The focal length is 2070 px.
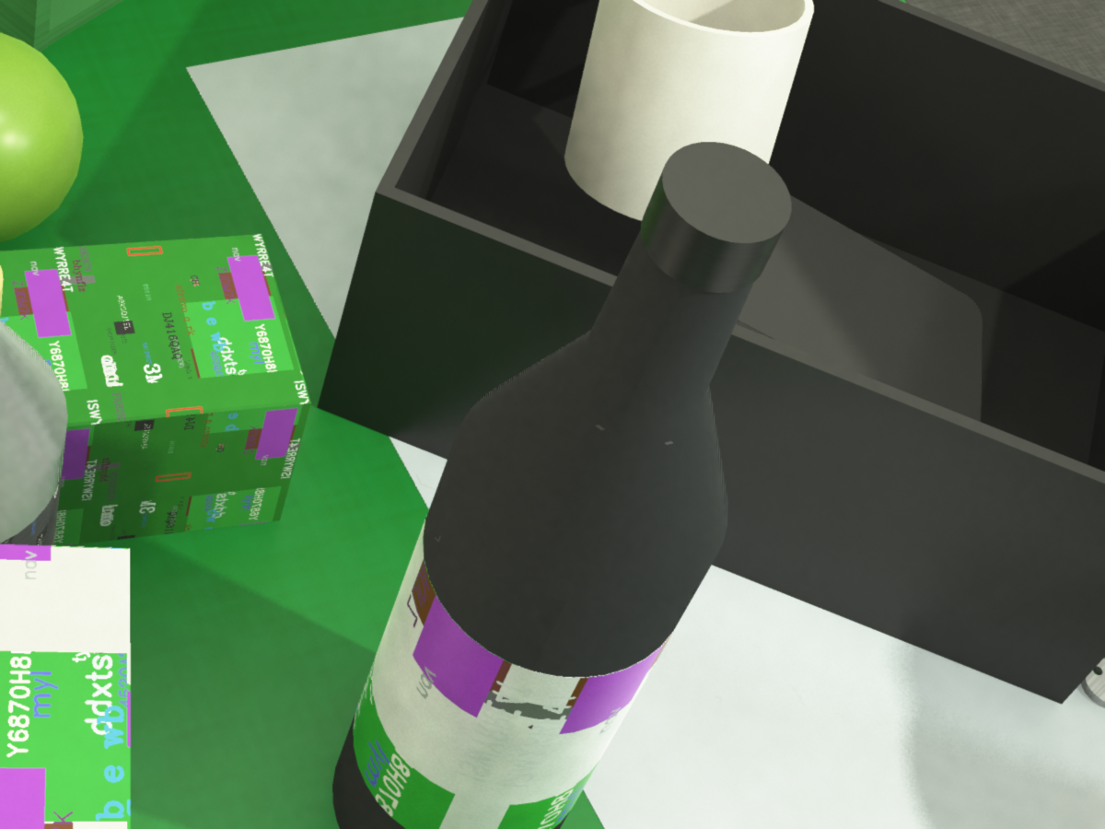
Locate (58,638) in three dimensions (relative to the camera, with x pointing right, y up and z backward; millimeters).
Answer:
(-120, -54, -503)

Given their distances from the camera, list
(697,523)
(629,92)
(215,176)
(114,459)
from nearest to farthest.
1. (697,523)
2. (114,459)
3. (629,92)
4. (215,176)

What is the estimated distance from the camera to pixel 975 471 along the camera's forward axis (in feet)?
2.285

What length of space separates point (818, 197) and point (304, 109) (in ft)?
0.726

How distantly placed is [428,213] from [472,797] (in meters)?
0.193

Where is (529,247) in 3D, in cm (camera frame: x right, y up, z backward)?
(-0.7, 5.5, -68.2)

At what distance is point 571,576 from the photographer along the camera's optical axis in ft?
1.703

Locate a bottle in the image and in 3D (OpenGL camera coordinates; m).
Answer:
(566, 532), at (0.004, -0.029, -0.514)

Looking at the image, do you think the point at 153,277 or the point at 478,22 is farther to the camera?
the point at 478,22

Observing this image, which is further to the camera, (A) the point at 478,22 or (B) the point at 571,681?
(A) the point at 478,22

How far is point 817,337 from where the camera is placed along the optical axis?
78.9 centimetres

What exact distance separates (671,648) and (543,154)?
238mm

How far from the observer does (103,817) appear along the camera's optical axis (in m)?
0.479

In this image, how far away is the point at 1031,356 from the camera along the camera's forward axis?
0.878 m

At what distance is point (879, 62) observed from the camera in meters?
0.827

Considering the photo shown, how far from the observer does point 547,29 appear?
0.863 meters

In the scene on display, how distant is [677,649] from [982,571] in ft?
0.367

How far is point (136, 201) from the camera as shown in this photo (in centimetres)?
81.0
